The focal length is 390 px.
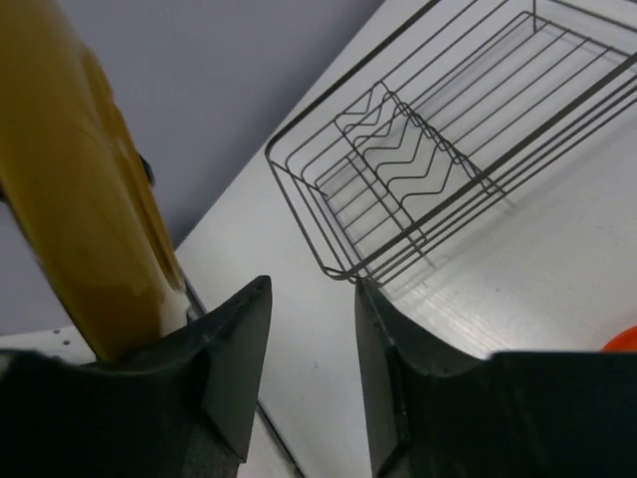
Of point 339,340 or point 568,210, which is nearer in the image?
point 568,210

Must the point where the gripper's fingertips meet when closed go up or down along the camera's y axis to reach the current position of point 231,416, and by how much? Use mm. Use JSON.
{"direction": "down", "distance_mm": 21}

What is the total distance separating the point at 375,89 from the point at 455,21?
156mm

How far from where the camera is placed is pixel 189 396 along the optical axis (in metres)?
0.064

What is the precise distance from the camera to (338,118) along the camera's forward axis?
2.065 feet

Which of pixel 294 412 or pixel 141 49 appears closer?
pixel 294 412

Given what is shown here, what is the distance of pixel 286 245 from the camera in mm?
571

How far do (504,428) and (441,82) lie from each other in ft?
1.929

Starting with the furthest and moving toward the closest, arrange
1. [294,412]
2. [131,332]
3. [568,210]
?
[294,412], [568,210], [131,332]

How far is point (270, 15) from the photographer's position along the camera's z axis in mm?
666

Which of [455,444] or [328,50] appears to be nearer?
[455,444]

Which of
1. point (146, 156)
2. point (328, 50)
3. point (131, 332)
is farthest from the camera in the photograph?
point (328, 50)

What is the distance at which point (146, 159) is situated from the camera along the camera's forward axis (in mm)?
667

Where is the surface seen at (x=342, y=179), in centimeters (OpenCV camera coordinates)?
(2.8, -8.9, 56.3)

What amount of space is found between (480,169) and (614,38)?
8.60 inches

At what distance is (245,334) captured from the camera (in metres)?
0.101

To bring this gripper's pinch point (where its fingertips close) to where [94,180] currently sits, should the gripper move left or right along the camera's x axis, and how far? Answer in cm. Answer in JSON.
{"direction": "left", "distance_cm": 4.5}

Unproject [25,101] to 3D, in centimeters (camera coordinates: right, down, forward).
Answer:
(-5.9, -2.8, 7.6)

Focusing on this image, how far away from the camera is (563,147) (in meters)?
0.415

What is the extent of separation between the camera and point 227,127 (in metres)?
0.723

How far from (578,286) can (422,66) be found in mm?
389

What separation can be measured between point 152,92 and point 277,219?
0.292 meters

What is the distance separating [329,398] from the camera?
436 mm

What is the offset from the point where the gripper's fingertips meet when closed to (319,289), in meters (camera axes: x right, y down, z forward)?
(0.001, 0.043, 0.356)

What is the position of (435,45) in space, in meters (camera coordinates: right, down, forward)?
(0.171, -0.299, 0.581)

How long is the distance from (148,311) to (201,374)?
3.9 cm

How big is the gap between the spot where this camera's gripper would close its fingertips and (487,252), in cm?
31.9
